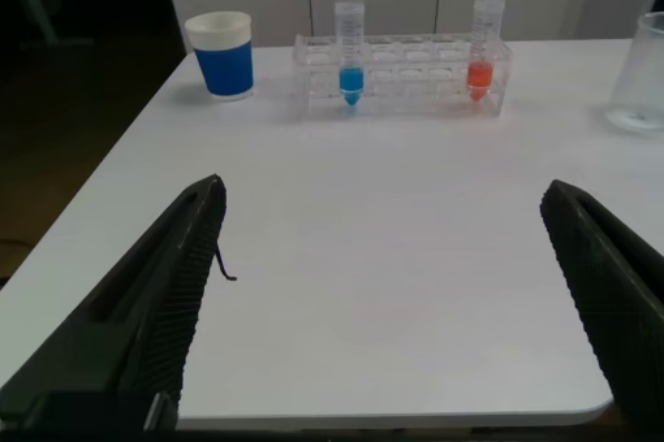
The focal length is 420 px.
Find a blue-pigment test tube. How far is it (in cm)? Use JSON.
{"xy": [349, 8], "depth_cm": 44.0}
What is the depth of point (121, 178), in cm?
41.9
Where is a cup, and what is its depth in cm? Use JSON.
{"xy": [219, 27], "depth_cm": 52.2}
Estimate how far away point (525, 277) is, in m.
0.311
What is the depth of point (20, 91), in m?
2.346
